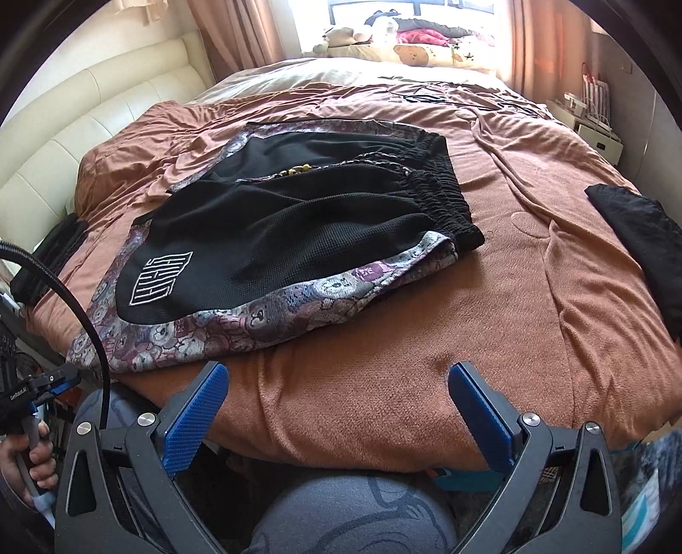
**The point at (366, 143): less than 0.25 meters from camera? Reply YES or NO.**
NO

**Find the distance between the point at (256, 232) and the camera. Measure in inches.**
~11.6 inches

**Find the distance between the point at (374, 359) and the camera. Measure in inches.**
~7.9 inches

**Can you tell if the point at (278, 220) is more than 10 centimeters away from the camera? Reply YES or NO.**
YES

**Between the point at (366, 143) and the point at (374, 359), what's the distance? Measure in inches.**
~13.3 inches

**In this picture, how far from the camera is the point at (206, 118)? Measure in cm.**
~83.9 centimeters

